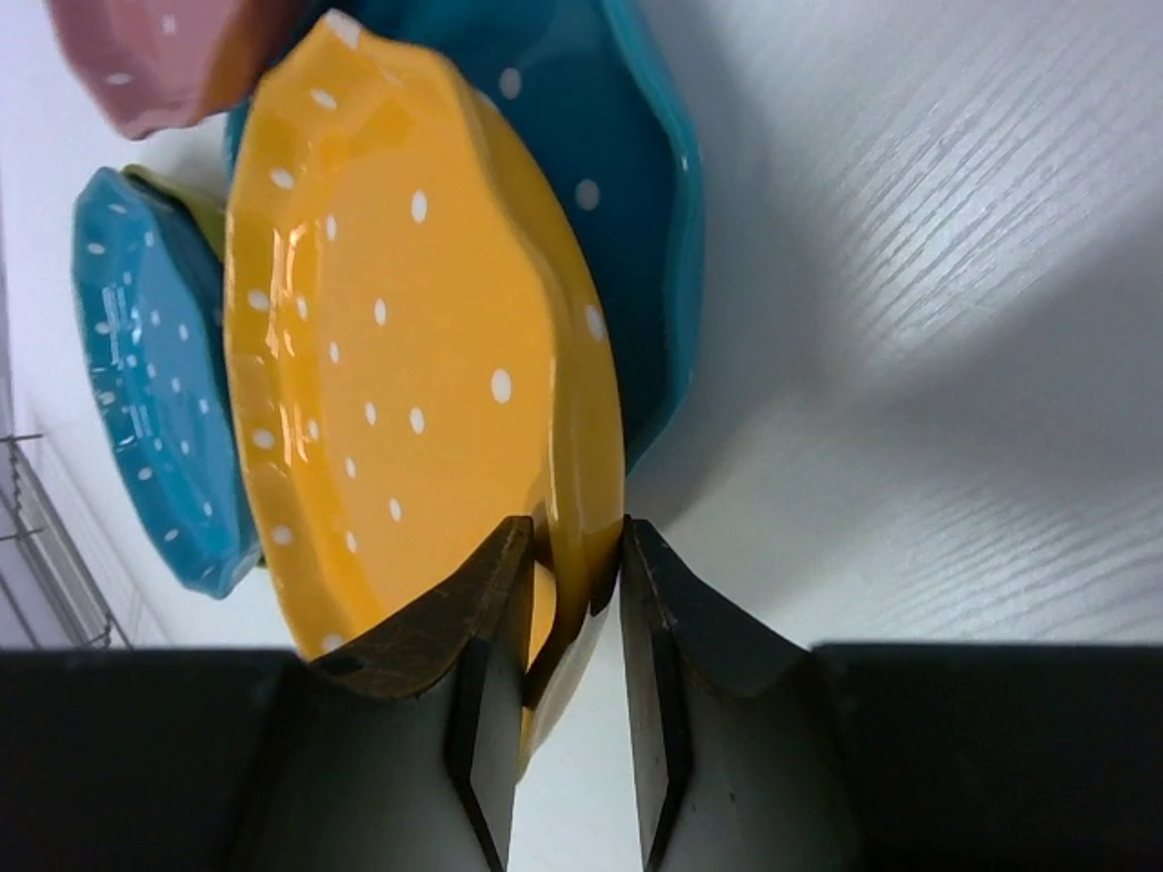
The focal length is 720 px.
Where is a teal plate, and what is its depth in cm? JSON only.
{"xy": [148, 273], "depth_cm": 33.0}
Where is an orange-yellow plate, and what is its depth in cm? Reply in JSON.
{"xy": [422, 364], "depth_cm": 19.4}
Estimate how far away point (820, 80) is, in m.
0.14
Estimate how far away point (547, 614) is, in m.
0.14
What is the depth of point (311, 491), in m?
0.25
